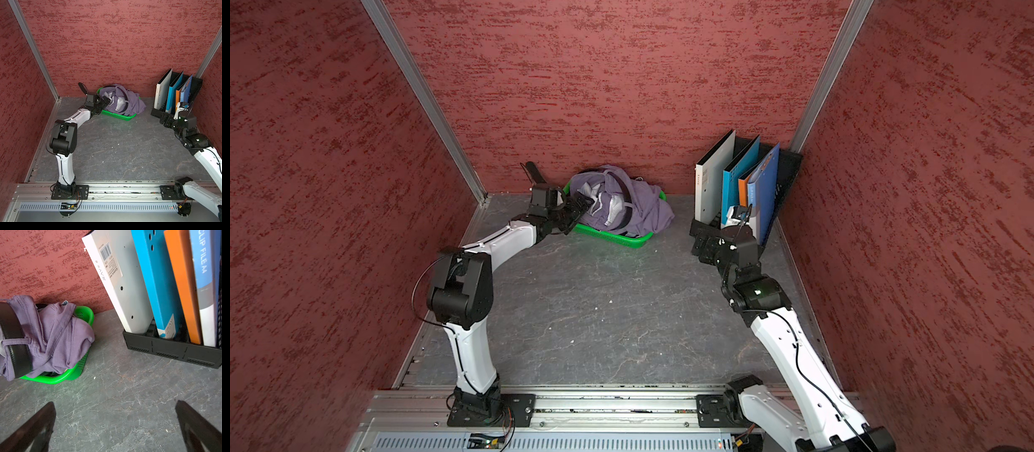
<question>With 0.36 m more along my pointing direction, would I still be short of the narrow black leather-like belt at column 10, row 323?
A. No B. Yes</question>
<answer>A</answer>
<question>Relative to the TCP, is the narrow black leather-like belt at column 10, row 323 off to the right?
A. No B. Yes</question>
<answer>A</answer>
